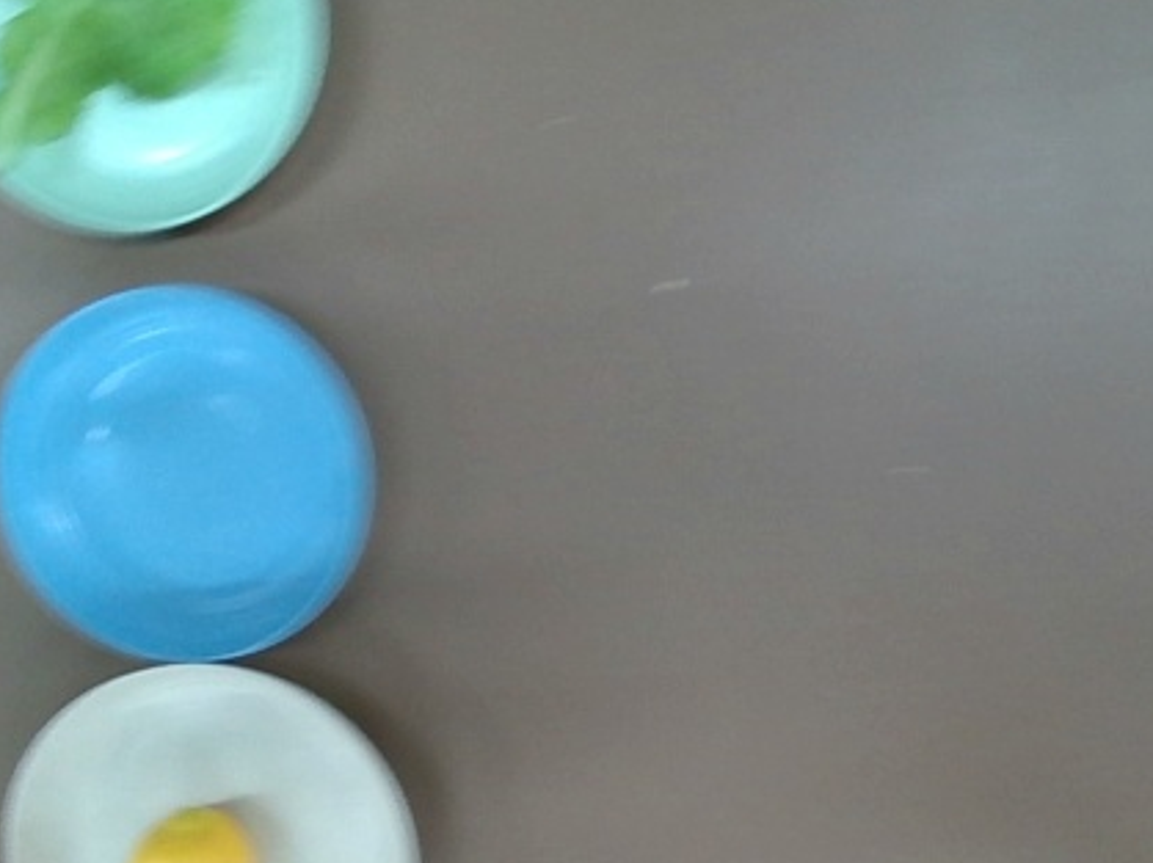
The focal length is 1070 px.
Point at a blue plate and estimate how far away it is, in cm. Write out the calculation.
Pixel: (177, 453)
Edge pixels: (180, 288), (180, 660)
Size in pixels = 660 − 288 = 372 px
Physical size ≈ 19.5 cm
Depth = focal length × physical size ÷ size in pixels = 1070 × 19.5 ÷ 372 = 56.1 cm
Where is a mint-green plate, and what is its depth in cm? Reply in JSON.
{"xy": [142, 166], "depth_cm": 54.4}
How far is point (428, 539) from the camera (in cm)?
58.1
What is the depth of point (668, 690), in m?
0.588
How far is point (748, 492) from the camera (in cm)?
57.1
